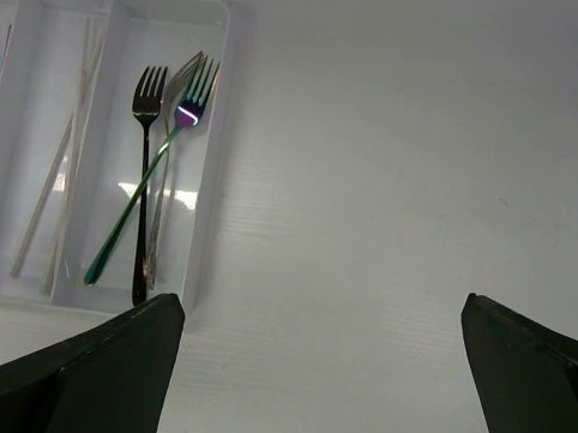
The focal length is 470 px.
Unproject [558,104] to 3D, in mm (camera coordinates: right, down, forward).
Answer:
(229, -95, 390)

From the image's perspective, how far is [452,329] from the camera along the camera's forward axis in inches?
14.38

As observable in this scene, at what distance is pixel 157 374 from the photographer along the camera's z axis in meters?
0.130

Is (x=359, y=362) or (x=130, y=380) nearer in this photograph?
(x=130, y=380)

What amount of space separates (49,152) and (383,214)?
0.955 ft

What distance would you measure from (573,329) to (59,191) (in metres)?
0.440

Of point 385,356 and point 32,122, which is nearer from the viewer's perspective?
point 385,356

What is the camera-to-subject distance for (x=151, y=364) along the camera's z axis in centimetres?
12.6

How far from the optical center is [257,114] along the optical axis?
413 mm

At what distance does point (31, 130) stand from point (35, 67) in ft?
0.190

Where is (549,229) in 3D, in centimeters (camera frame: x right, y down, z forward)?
(21.3, 1.1, 37.2)

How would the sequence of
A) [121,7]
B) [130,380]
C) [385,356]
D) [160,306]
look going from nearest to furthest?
[130,380] < [160,306] < [385,356] < [121,7]

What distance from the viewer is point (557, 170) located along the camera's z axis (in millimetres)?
380

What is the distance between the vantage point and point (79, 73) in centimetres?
43.3

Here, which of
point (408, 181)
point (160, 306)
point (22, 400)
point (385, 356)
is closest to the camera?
point (22, 400)

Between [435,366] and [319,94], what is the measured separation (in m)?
0.246

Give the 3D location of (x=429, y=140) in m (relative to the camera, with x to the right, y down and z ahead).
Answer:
(0.119, -0.064, 0.395)

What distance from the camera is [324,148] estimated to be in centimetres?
40.2

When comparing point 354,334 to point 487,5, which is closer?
point 354,334

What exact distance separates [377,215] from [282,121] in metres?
0.114

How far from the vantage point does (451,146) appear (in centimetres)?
39.2

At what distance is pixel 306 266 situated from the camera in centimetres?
38.6
